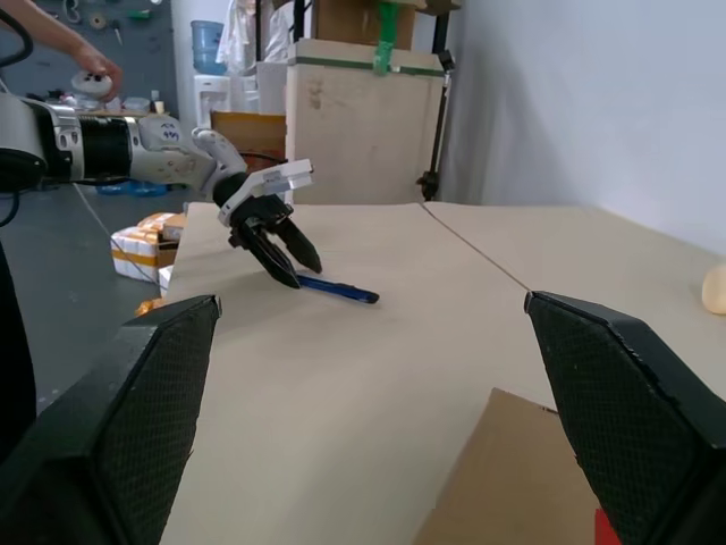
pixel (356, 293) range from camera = 439mm
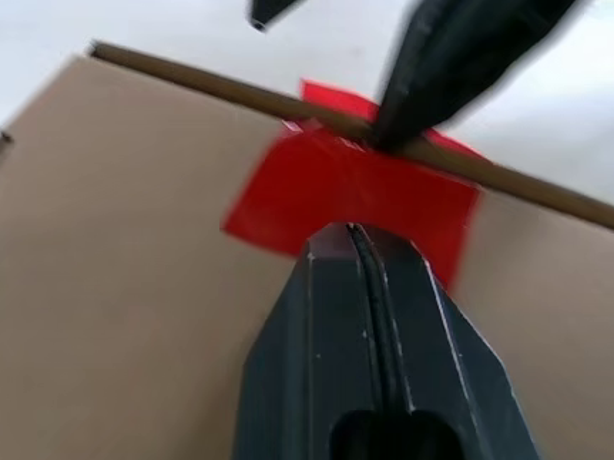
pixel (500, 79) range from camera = 118mm
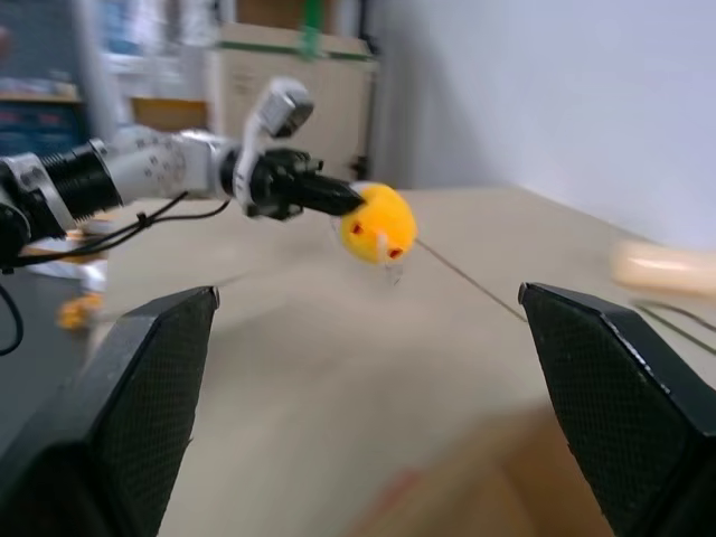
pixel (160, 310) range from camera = 79mm
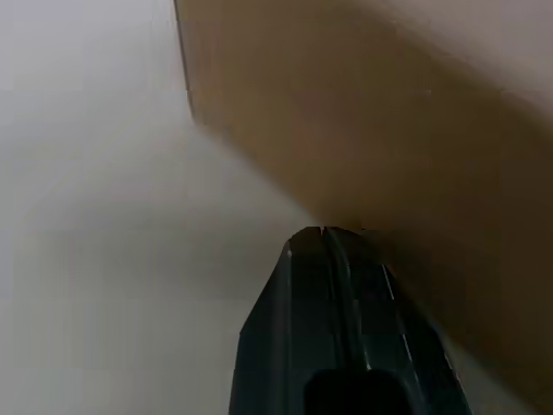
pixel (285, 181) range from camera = 106mm
